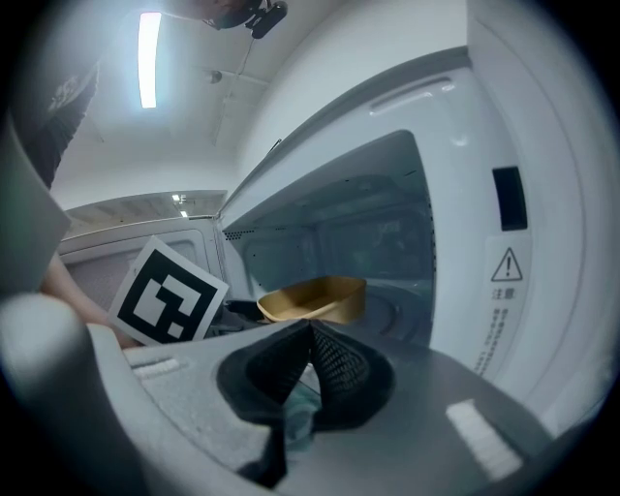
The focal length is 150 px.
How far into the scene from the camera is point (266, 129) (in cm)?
146.7

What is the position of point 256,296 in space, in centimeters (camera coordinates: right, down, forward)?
(-11.8, 10.8, 29.4)

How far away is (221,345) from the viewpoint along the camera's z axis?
0.063 meters

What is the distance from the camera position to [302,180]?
9.5cm

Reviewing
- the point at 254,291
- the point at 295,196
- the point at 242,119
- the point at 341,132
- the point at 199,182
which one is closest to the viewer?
the point at 341,132

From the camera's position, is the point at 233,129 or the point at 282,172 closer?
the point at 282,172

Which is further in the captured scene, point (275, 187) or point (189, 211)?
point (189, 211)

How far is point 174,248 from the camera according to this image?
0.191m

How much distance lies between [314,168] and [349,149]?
24mm

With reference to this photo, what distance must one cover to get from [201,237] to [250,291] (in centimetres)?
14.1

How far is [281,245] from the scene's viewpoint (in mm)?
349

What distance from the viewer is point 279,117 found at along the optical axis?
1240 mm

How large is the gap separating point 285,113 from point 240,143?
1623 millimetres

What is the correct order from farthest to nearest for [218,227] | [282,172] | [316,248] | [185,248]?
[316,248] → [218,227] → [185,248] → [282,172]

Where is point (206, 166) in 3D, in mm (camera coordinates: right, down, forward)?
(-2001, -1551, 2250)

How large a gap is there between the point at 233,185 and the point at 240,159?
1.836ft

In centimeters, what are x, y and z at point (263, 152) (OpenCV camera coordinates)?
(-60.4, -118.6, 160.7)

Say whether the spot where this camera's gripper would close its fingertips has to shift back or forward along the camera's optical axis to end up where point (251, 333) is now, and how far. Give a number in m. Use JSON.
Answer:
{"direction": "back", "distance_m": 0.029}

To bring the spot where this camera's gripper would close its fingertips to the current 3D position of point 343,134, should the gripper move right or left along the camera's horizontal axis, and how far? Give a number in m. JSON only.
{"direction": "right", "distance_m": 0.023}

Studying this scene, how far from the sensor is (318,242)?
0.432 m

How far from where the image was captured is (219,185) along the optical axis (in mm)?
2434

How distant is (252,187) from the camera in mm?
133

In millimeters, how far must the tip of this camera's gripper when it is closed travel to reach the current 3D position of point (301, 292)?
163

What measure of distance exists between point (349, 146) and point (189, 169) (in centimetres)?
330.4

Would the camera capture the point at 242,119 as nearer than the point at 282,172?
No

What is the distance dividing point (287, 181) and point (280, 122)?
1.721 meters

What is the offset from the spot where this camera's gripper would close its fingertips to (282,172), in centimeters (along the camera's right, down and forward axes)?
(-1.4, -10.7, -0.7)
